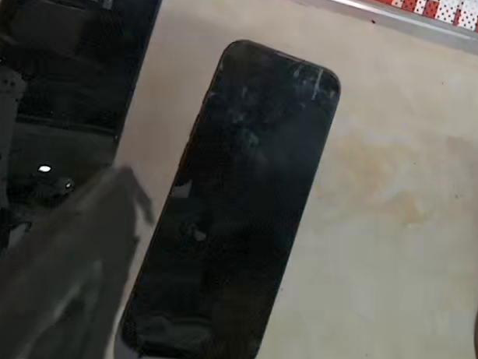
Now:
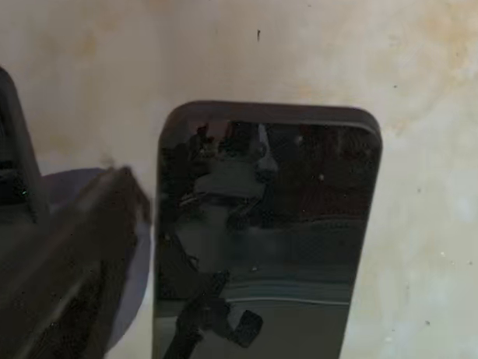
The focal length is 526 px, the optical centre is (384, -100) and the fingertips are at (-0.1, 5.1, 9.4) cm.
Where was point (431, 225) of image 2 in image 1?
[337, 313]
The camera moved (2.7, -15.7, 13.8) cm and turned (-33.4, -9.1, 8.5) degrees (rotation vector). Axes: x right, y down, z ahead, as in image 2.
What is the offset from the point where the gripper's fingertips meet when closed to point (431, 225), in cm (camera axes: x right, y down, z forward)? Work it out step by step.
Match in image 1: (337, 313)
Lens distortion: small
Without the rotation = (337, 313) rotated by (33.4, 9.1, -8.5) degrees = (452, -59)
Shift in y = -59 - 225 = -284 px
Pixels from centre = -59 - (-100) = 41 px
Depth = (focal length · move down - pixels from centre · move ahead) / shift = (526 · (-15.7) - 41 · 13.8) / (-284) = (-8258.2 - 565.8) / (-284) = -8824 / (-284) = 31.1 cm
Right of the camera ≈ 2.8 cm
Down from the camera ≈ 18.0 cm
From the fingertips = (right, down, depth) - fingertips = (2.8, 18.0, 31.1) - (-0.1, 5.1, 9.4) = (2.9, 12.9, 21.7) cm
Between the fingers? no
